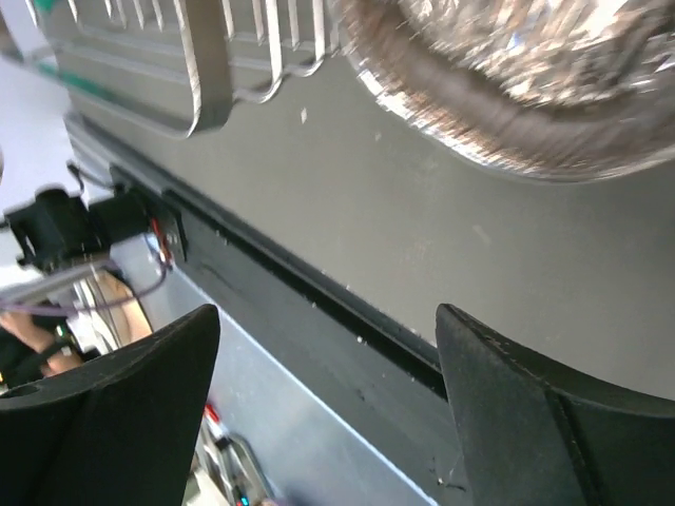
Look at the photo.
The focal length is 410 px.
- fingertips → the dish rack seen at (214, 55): 9cm
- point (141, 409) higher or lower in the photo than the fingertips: lower
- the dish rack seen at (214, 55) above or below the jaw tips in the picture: above
